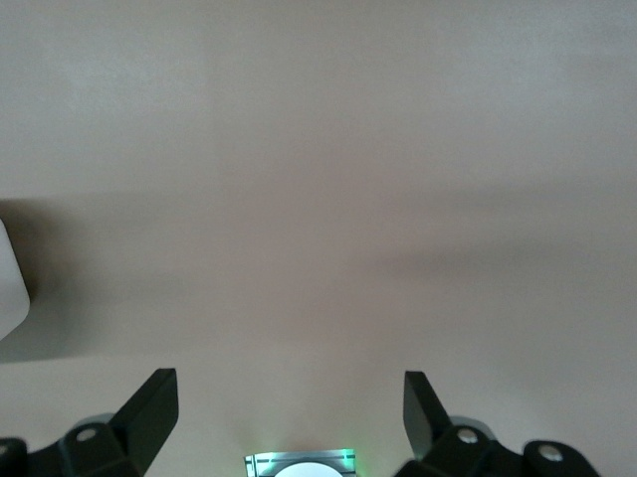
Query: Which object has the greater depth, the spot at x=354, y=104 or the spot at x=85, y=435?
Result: The spot at x=354, y=104.
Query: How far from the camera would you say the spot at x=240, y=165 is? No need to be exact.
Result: About 21 inches.
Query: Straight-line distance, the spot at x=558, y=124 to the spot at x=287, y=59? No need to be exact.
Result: About 15 inches.
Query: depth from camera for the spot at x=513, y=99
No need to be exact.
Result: About 20 inches.
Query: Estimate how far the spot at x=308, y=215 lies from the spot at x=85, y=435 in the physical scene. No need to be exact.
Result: About 18 inches.
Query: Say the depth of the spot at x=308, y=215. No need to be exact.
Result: About 22 inches.
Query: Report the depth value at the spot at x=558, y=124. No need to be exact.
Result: About 20 inches.
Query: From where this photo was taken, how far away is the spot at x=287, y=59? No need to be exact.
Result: About 19 inches.
